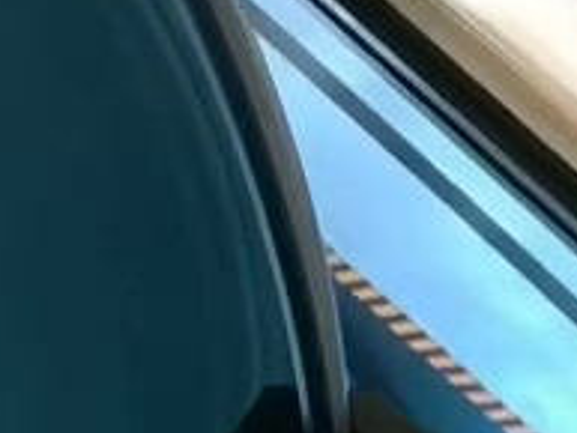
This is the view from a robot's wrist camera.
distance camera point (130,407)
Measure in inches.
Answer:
The camera is 5.2 in from point (130,407).
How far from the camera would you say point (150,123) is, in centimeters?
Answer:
11.8 cm or so.
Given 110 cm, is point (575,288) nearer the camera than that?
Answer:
yes
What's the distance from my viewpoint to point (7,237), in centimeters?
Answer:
Maybe 13.6 cm.
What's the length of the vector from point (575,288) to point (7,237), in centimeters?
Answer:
approx 38.9 cm
